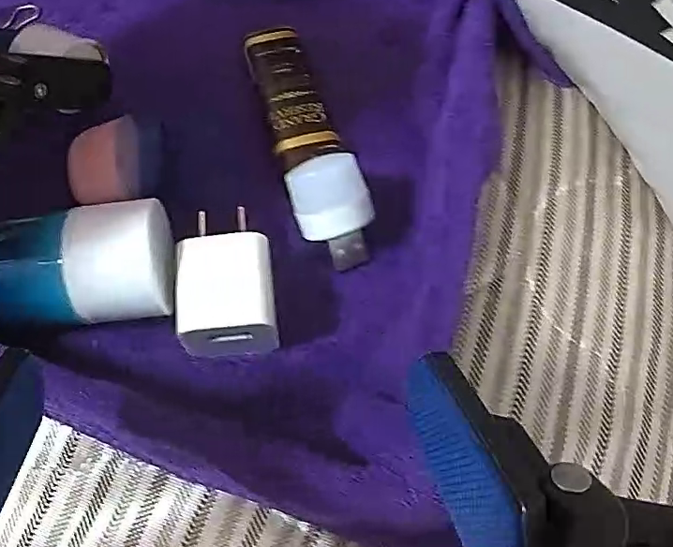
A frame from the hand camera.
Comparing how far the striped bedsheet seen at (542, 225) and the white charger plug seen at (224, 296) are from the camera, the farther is the striped bedsheet.
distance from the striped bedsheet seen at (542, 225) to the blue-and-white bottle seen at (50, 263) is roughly 164 mm
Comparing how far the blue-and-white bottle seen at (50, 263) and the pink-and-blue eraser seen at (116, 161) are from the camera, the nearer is the blue-and-white bottle.
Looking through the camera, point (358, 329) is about 178 mm away.
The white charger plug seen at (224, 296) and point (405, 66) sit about 123 mm from each other.
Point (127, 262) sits 150 mm from the camera.
